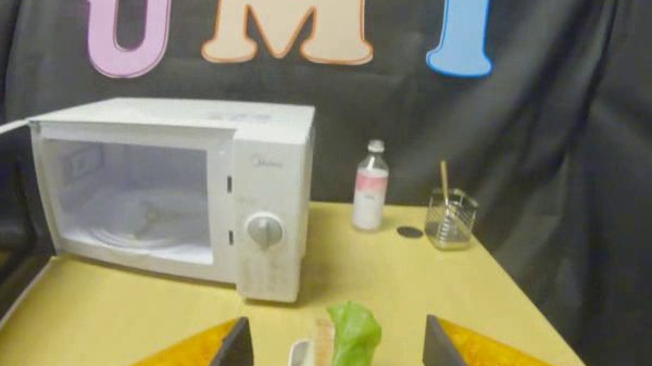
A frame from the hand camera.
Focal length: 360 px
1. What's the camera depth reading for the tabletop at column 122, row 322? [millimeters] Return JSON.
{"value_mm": 375}
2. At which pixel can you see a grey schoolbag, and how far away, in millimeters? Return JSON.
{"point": null, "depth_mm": null}
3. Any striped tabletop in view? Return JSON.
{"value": false}
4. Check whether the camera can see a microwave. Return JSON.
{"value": true}
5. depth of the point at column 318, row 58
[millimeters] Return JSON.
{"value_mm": 722}
